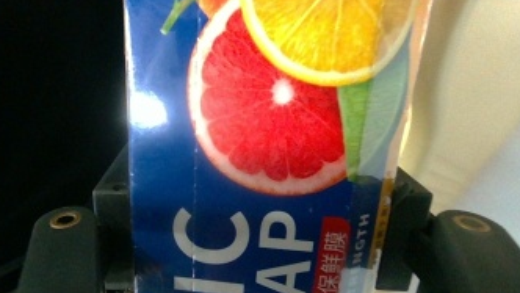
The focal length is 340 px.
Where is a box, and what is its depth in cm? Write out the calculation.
Pixel: (273, 46)
Endpoints: (129, 144), (398, 144)
Size in pixels = 398 - 129 = 269 px
Physical size: about 4.0 cm
Distance = focal length * physical size / size in pixels = 340 * 4.0 / 269 = 5.1 cm
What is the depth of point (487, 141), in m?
0.245
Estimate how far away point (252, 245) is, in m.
0.054
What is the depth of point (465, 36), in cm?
26.5
